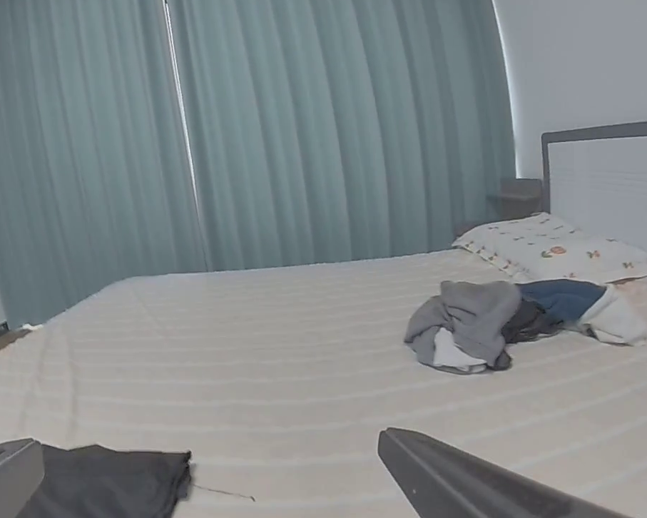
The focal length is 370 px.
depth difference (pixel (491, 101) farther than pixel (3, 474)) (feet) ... 5.9
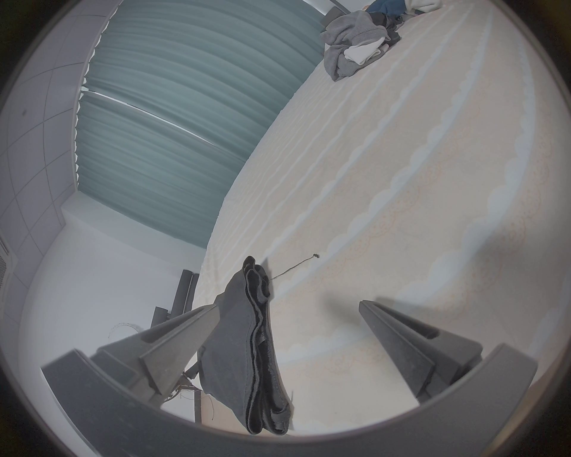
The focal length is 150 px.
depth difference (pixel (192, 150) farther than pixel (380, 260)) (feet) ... 4.3
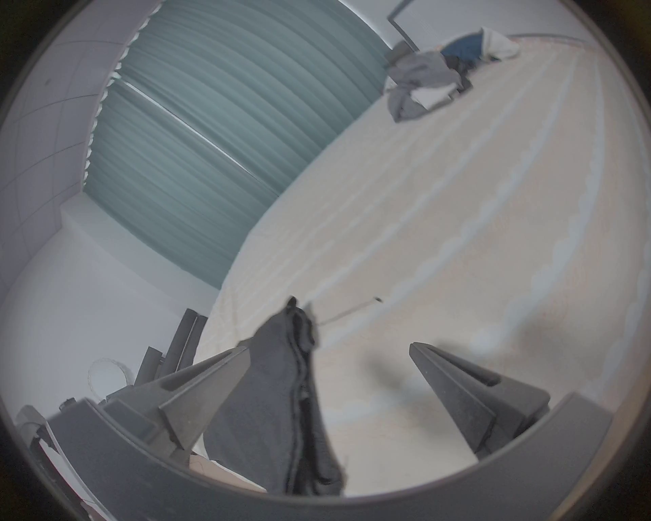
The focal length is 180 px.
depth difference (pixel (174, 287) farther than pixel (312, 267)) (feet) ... 4.8
